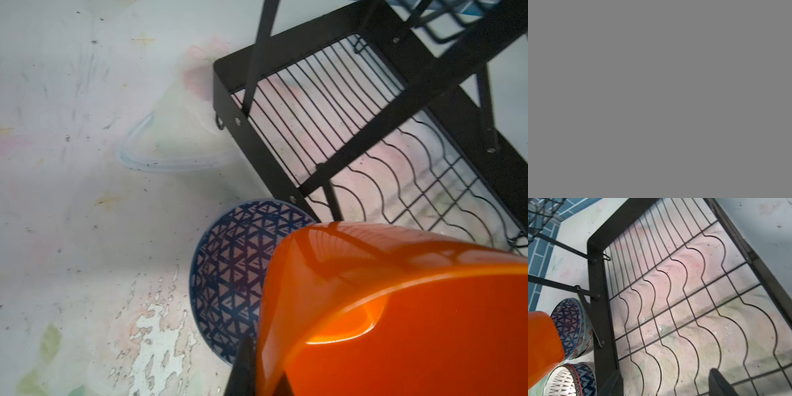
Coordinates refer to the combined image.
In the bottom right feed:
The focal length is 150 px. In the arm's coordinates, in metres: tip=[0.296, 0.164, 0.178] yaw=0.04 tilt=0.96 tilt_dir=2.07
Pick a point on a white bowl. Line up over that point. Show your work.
White bowl: at (560, 392)
Where the gripper would land: (720, 362)
Gap right in the picture ≈ -0.291 m
Gap up in the picture ≈ -0.054 m
Picture right, in the arm's axes = (cos(yaw), sin(yaw)) = (cos(0.04), sin(0.04)) = (0.999, 0.040)
Picture up, in the arm's axes = (-sin(yaw), cos(yaw)) = (-0.040, 0.999)
Move = gap right × picture right + gap up × picture up = -0.291 × (0.999, 0.040) + (-0.054) × (-0.040, 0.999) = (-0.289, -0.066) m
New position = tip + move = (0.296, 0.164) + (-0.289, -0.066) = (0.007, 0.098) m
Length of the move = √((-0.289)² + (-0.066)²) = 0.296 m
Lined up to begin with (within 0.02 m)? 0.296 ≥ 0.02, so no
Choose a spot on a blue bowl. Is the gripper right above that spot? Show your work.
Blue bowl: at (567, 322)
Where the gripper would land: (720, 362)
Gap right in the picture ≈ -0.262 m
Gap up in the picture ≈ 0.066 m
Picture right, in the arm's axes = (cos(yaw), sin(yaw)) = (cos(0.04), sin(0.04)) = (0.999, 0.040)
Picture up, in the arm's axes = (-sin(yaw), cos(yaw)) = (-0.040, 0.999)
Move = gap right × picture right + gap up × picture up = -0.262 × (0.999, 0.040) + 0.066 × (-0.040, 0.999) = (-0.264, 0.055) m
New position = tip + move = (0.296, 0.164) + (-0.264, 0.055) = (0.032, 0.219) m
Length of the move = √((-0.264)² + 0.055²) = 0.270 m
Lined up (within 0.02 m)? 0.270 ≥ 0.02, so no
